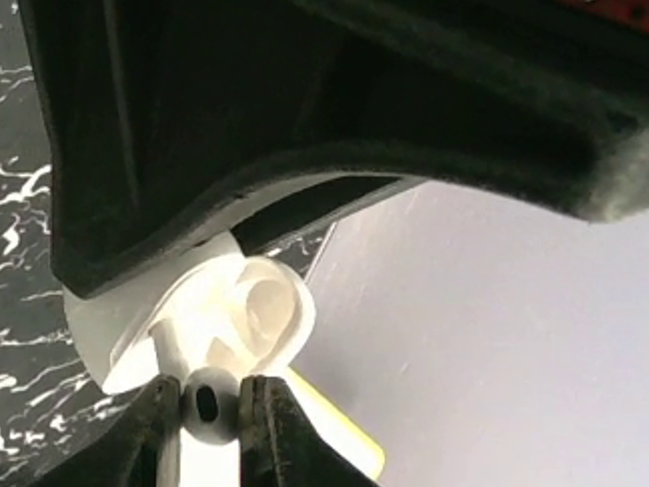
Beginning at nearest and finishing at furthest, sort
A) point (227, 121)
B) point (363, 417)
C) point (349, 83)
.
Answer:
point (349, 83)
point (227, 121)
point (363, 417)

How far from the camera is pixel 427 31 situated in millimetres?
76

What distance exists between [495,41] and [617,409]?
55.8 cm

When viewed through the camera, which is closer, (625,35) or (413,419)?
(625,35)

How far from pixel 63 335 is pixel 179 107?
1.231 ft

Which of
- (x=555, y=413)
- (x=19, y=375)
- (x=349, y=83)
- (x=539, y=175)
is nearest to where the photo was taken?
(x=539, y=175)

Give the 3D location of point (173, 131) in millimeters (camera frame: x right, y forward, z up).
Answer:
(-24, 123, 17)

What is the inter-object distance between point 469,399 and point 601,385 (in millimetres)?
107

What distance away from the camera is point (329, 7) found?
0.083 m

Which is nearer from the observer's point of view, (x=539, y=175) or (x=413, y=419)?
(x=539, y=175)

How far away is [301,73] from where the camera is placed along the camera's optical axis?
10.3 centimetres

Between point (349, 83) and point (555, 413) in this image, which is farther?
point (555, 413)

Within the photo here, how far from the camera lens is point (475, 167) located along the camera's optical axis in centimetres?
7.7

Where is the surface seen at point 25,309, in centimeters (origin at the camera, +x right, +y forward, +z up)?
(-16.5, 42.0, -3.6)

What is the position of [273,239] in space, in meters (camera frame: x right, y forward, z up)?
(-0.010, 0.156, 0.001)

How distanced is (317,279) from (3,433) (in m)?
0.317

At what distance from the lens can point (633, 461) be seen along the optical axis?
0.576 metres

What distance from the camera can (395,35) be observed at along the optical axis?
0.259ft

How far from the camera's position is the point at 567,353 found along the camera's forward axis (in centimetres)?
59.3

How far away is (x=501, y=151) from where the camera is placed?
3.01 inches

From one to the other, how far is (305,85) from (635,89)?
0.136 feet

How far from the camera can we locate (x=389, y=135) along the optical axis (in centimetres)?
9.1

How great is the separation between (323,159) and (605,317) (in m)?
0.524
